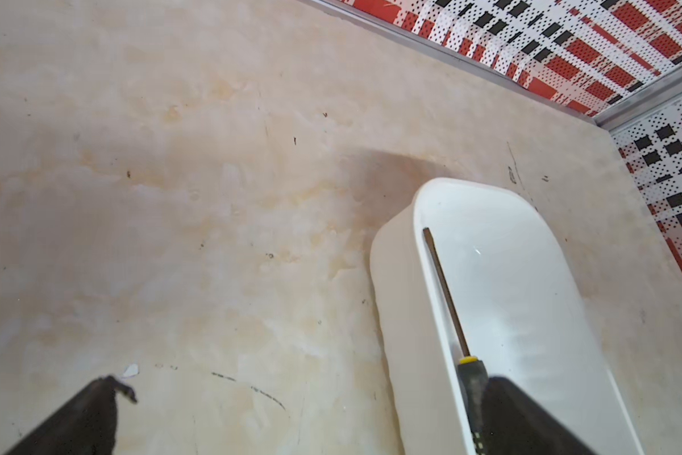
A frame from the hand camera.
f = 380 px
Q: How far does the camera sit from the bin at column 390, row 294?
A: approximately 10.2 inches
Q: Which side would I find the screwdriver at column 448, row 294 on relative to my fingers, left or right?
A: right
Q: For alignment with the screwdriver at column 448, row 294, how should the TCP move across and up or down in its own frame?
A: right 5.0 inches, then down 5.0 inches
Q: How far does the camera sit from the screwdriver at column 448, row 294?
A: approximately 12.1 inches
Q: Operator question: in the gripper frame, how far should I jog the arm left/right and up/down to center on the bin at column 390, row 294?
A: right 2.6 inches, then down 3.6 inches
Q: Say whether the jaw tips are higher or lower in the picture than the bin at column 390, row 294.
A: lower
